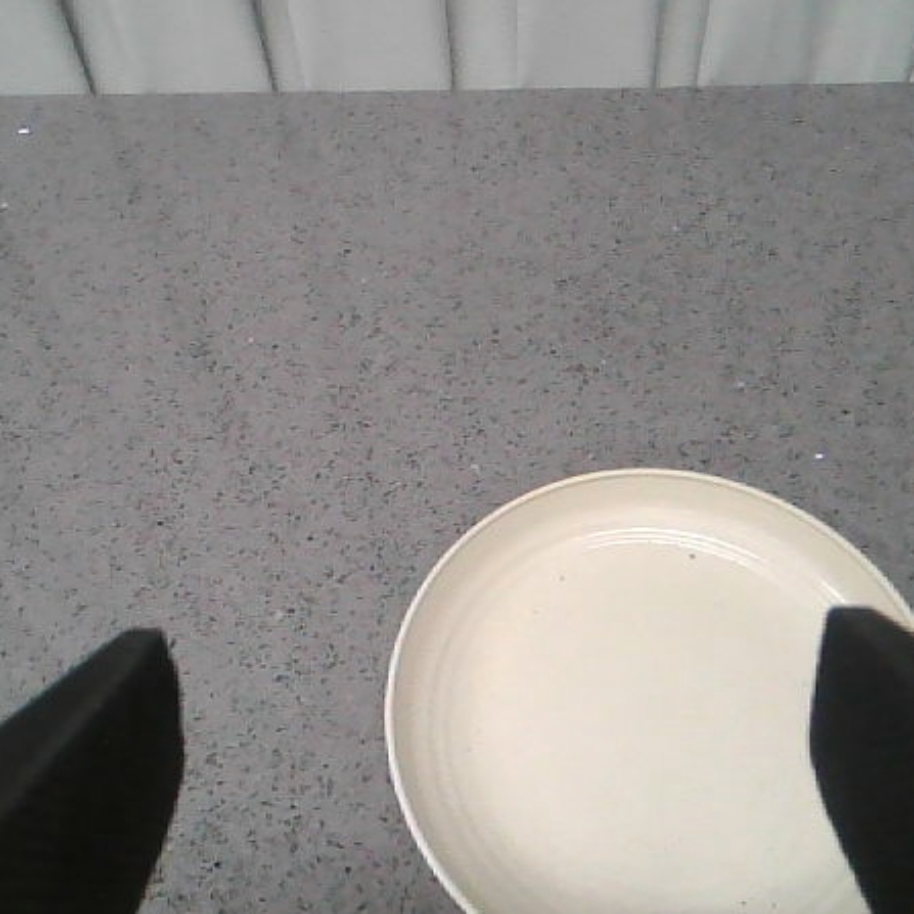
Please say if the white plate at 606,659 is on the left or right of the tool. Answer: For the white plate at 606,659, it's right.
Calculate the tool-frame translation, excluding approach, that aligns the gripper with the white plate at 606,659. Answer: You'd move 0.046m to the right and 0.151m down.
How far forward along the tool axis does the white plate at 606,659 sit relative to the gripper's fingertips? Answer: The white plate at 606,659 is 0.225m ahead.
